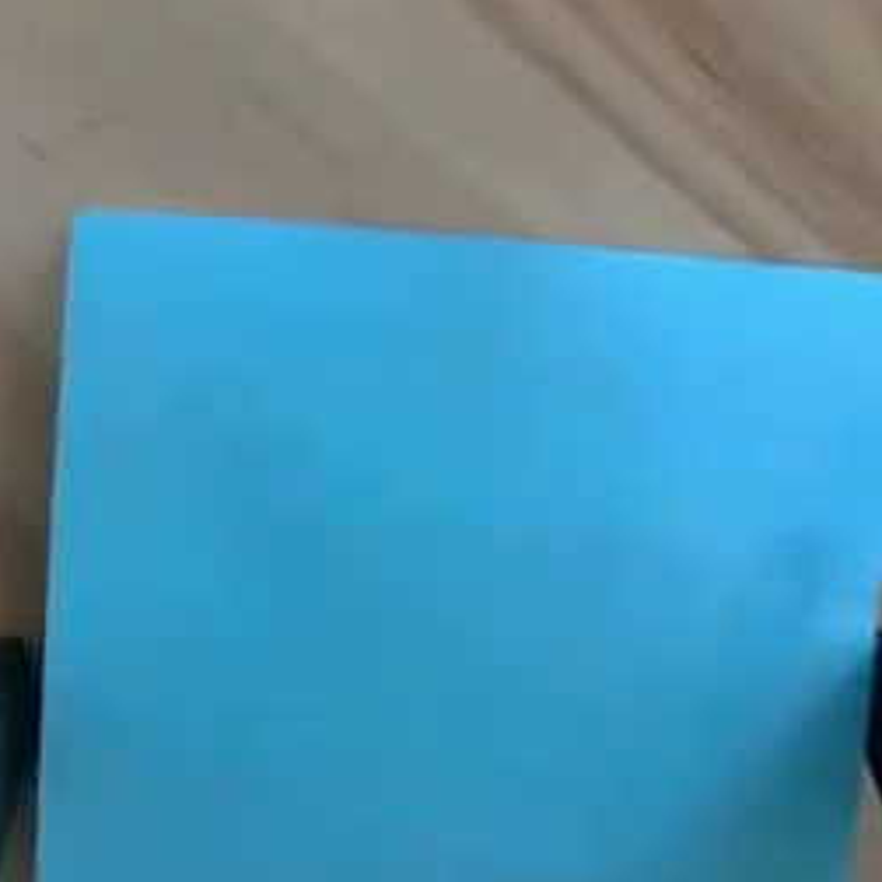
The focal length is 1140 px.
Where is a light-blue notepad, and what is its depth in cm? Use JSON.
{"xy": [477, 477], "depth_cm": 10.1}
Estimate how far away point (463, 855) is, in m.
0.104
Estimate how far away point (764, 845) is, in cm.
10.5
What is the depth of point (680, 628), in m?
0.103
